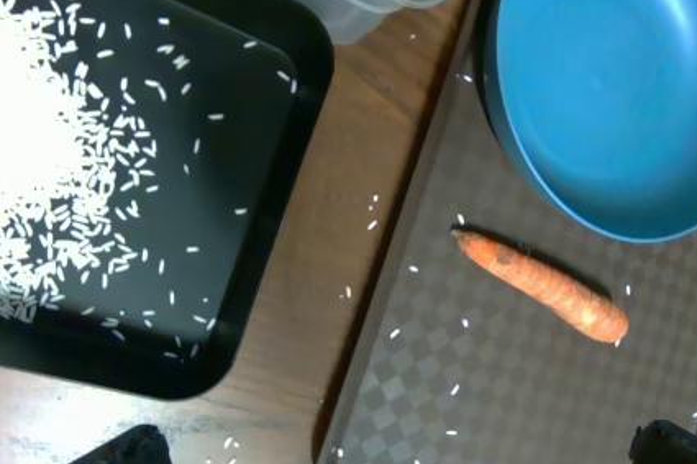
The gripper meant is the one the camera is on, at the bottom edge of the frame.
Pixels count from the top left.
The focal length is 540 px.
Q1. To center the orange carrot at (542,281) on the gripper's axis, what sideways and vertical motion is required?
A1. The alignment correction needed for the orange carrot at (542,281) in the tool frame is 88 mm to the right and 81 mm down.

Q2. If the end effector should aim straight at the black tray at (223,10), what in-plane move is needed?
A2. About 83 mm to the left and 69 mm up.

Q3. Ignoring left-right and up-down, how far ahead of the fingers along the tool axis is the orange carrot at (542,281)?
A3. Estimated 218 mm.

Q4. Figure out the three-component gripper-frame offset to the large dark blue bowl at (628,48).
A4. The fingertips need to go 152 mm to the right, 46 mm up and 305 mm forward.

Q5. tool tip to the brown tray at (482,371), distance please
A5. Approximately 242 mm.

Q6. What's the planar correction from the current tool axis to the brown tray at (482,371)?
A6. Aligning the claw with the brown tray at (482,371) in the gripper frame takes 53 mm to the right and 132 mm down.

